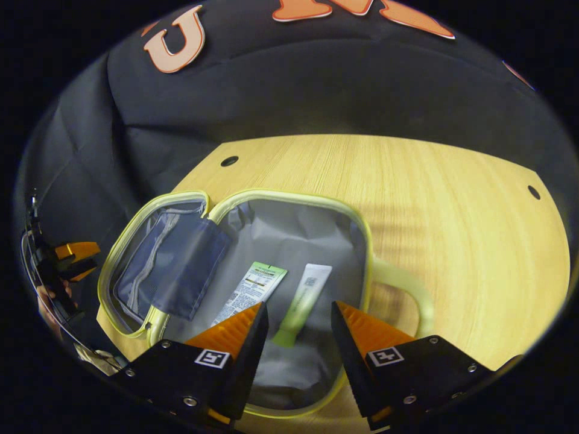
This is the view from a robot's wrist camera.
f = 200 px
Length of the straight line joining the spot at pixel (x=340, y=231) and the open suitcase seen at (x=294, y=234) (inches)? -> Looks like 2.6 in.
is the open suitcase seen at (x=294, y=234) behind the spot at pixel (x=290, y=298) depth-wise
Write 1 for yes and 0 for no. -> 1
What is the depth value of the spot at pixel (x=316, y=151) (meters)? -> The depth is 0.432 m.
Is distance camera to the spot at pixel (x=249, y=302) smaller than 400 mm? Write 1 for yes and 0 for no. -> 1
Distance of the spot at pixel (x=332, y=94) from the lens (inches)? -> Estimated at 13.3 in.
